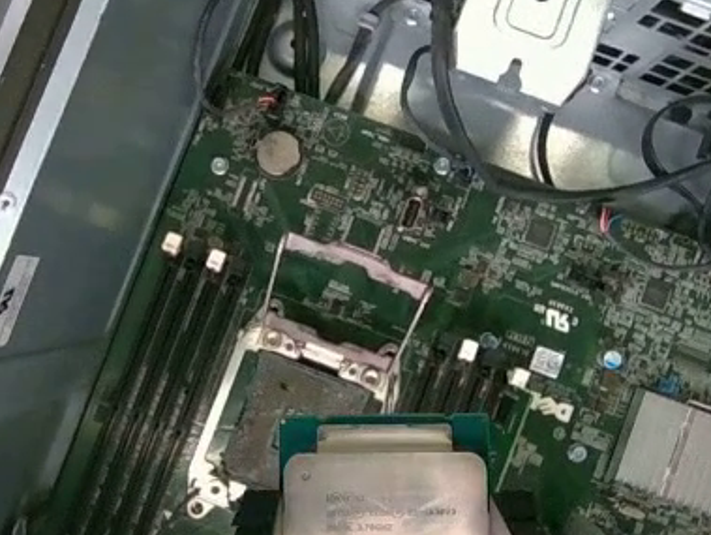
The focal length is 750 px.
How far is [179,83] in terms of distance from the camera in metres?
0.300

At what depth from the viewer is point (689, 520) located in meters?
0.332

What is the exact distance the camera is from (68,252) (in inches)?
10.03

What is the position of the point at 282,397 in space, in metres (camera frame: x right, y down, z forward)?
(-0.032, 0.057, 0.331)

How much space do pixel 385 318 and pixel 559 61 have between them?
136 millimetres

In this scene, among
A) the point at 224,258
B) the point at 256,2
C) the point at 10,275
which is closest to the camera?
the point at 10,275

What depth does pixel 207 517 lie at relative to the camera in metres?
0.332

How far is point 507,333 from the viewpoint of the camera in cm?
33.4

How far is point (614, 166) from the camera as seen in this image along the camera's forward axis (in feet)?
1.148

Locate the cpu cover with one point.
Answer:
[310, 415]

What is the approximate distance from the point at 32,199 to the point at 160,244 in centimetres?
14.1

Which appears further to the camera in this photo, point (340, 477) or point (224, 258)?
point (224, 258)

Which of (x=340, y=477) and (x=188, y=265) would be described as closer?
(x=340, y=477)

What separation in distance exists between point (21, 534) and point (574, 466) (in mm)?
240

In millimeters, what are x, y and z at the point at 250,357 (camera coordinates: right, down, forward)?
(-47, 40, 332)

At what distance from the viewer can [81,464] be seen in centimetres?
33.3

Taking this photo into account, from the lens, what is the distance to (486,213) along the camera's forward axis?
0.336m

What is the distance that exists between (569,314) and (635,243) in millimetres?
44
